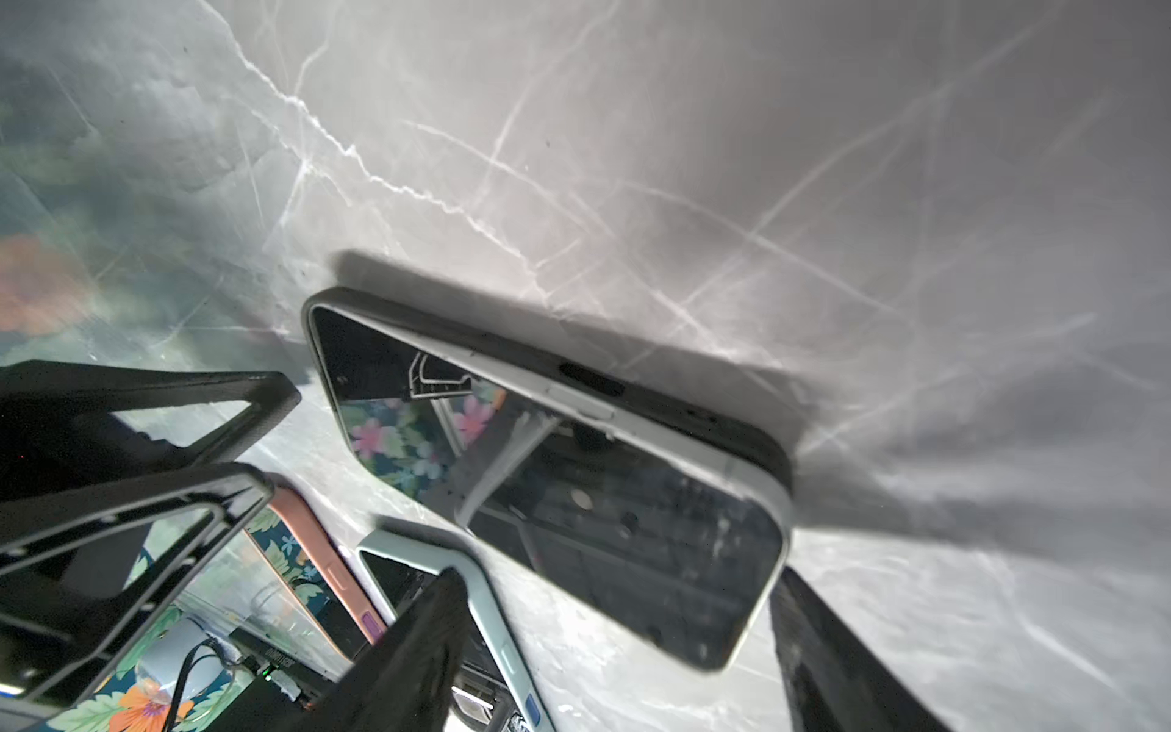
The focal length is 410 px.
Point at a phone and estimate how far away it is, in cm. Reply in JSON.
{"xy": [628, 491], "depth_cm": 10.1}
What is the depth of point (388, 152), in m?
0.10
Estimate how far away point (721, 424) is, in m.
0.10
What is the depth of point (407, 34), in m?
0.09
